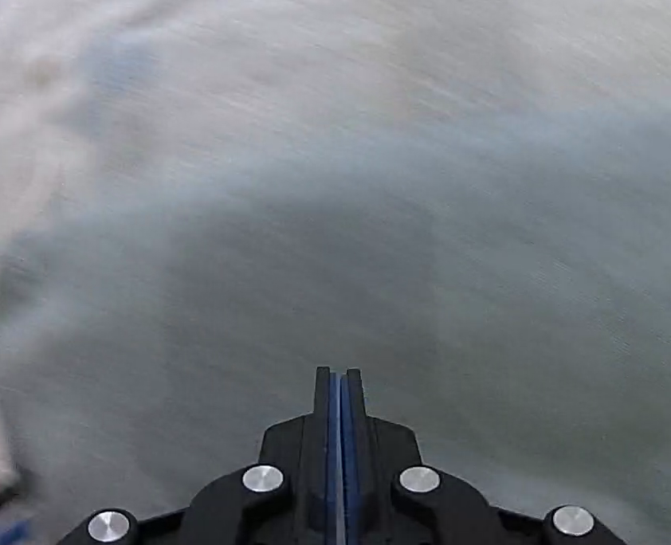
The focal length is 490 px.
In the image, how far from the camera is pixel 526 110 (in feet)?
0.673

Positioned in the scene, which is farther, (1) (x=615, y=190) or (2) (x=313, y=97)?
(2) (x=313, y=97)

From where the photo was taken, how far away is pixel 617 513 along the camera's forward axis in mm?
168

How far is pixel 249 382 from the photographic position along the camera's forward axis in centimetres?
24.5

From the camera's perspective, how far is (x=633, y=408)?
0.172 m

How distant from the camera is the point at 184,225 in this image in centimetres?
27.3

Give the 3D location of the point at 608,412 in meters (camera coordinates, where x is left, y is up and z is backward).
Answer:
(-0.114, -0.059, -0.176)

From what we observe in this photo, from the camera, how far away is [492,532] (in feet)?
0.210

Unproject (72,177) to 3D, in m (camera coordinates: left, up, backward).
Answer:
(0.196, 0.071, -0.325)

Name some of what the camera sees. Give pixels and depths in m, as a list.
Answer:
- garment [410, 284]: 0.218 m

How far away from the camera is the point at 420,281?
8.51 inches

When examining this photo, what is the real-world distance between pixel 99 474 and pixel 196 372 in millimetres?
116

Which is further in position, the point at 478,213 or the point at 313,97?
the point at 313,97

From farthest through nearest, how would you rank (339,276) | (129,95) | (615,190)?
(129,95)
(339,276)
(615,190)

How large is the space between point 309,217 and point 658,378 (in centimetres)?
17.9

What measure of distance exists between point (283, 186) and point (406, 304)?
0.089 metres

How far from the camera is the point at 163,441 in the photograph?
0.262 meters

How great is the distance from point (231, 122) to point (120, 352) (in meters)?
0.154
